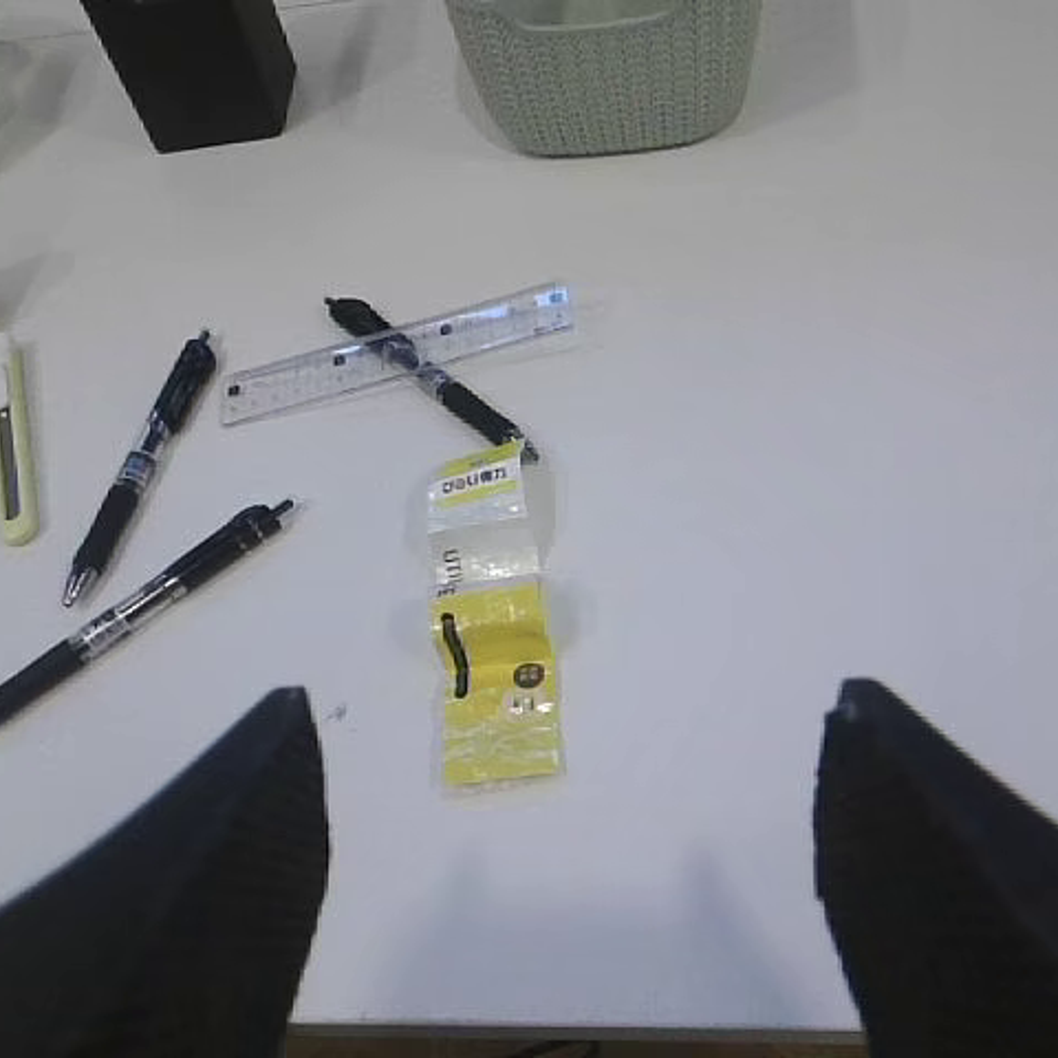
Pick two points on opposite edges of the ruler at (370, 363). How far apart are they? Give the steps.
True size ~ 16.1 cm
Opposite edges: (222, 406), (571, 306)
Size in pixels = sqrt((571 - 222)**2 + (406 - 306)**2) = 363 px
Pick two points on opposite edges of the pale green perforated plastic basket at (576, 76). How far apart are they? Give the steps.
True size ~ 13.2 cm
Opposite edges: (474, 78), (748, 78)
Size in pixels = 748 - 474 = 274 px
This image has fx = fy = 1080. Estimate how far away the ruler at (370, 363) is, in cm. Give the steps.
Distance from the camera = focal length * true size / size in pixels = 1080 * 16.1 / 363 = 47.9 cm
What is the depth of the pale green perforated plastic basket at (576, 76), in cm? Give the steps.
Distance from the camera = focal length * true size / size in pixels = 1080 * 13.2 / 274 = 52.0 cm
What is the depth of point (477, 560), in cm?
40.6
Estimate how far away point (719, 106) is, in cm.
53.3
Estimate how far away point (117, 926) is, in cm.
7.3
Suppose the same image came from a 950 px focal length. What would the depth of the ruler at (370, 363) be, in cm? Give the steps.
Distance from the camera = focal length * true size / size in pixels = 950 * 16.1 / 363 = 42.1 cm
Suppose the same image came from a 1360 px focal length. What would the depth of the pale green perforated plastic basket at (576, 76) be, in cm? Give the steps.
Distance from the camera = focal length * true size / size in pixels = 1360 * 13.2 / 274 = 65.5 cm
